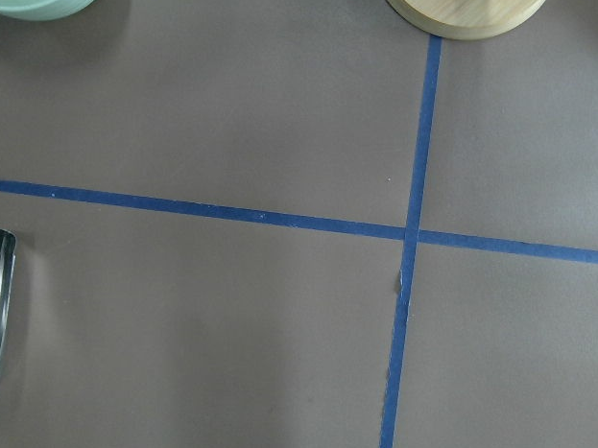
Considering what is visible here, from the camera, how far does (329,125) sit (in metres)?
0.351

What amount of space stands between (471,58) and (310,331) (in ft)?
0.819

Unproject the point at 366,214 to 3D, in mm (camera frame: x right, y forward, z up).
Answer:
(53, 350, 8)

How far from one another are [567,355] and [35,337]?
0.422 m

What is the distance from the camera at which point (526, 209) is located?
0.345 metres

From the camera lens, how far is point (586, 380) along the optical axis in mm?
342

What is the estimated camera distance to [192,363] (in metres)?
0.355

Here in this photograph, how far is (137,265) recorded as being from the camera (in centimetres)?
35.7

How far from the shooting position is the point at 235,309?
353 millimetres

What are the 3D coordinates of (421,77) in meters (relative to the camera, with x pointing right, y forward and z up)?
(0.097, 0.349, 0.116)

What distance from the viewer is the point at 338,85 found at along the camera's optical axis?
0.351m

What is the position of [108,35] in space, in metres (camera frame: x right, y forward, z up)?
(-0.154, 0.359, 0.153)

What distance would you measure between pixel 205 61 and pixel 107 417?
296 millimetres

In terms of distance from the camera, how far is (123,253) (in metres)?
0.357

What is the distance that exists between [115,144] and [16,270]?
130mm

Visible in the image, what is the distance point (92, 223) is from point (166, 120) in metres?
0.102

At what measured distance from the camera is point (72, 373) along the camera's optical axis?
35.8 cm

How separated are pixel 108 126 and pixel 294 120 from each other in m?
0.150
